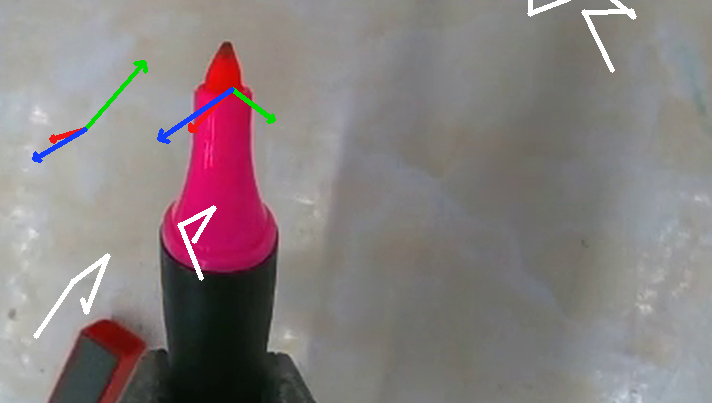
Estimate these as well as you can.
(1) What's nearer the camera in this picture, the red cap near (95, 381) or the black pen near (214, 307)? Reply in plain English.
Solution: Checking the red cap near (95, 381) against the black pen near (214, 307), the one with less depth is the black pen.
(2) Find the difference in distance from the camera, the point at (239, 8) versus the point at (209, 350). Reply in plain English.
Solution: The distance from the camera to the point at (239, 8) minus the distance to the point at (209, 350) comes out to 67 mm.
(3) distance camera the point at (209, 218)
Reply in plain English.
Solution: From the look of it, the point at (209, 218) is 102 mm from the camera.
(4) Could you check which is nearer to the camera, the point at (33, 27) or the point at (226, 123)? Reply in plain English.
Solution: Of the point at (33, 27) and the point at (226, 123), the shallower in depth is the point at (226, 123).
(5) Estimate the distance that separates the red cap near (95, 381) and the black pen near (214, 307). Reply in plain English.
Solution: The distance of the red cap near (95, 381) from the black pen near (214, 307) is about 88 mm.
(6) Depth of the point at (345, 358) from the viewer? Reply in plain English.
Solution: From the look of it, the point at (345, 358) is 181 mm from the camera.
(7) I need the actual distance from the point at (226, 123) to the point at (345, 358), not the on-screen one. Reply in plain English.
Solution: The point at (226, 123) and the point at (345, 358) are 95 mm apart.
